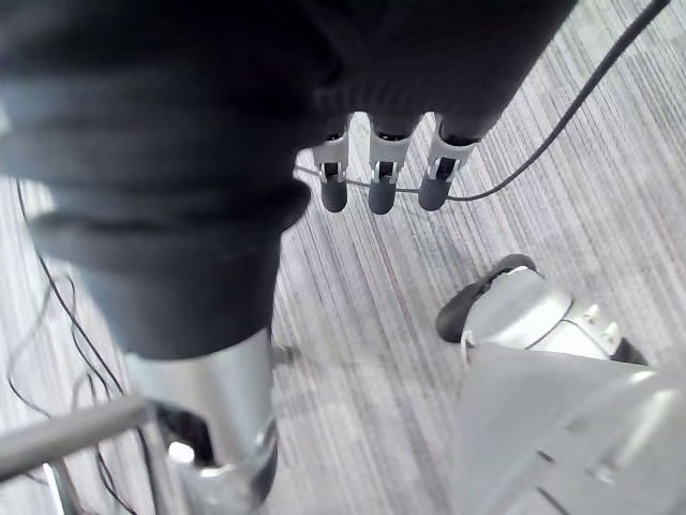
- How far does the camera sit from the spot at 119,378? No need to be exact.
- approximately 731 mm
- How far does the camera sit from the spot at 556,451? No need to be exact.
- approximately 195 mm
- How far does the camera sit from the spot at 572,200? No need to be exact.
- approximately 504 mm
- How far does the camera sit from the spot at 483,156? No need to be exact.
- approximately 544 mm
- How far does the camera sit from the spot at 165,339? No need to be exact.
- approximately 72 mm
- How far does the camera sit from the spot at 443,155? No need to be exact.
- approximately 131 mm
